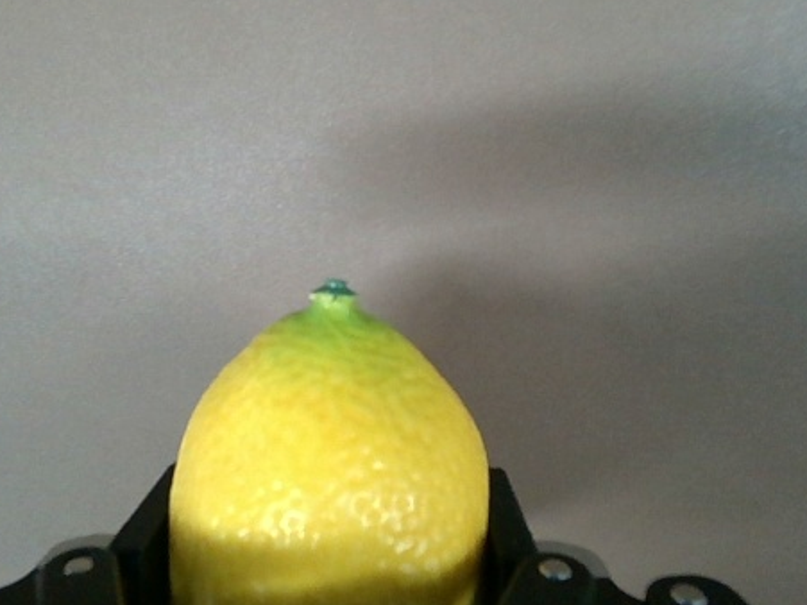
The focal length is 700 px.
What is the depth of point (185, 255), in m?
0.23
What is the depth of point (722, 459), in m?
0.22
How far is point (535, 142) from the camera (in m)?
0.21
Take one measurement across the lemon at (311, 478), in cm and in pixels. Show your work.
Physical span ≈ 5.8 cm
Edges: (174, 478), (487, 478)
Span in the image = 487 - 174 = 313 px
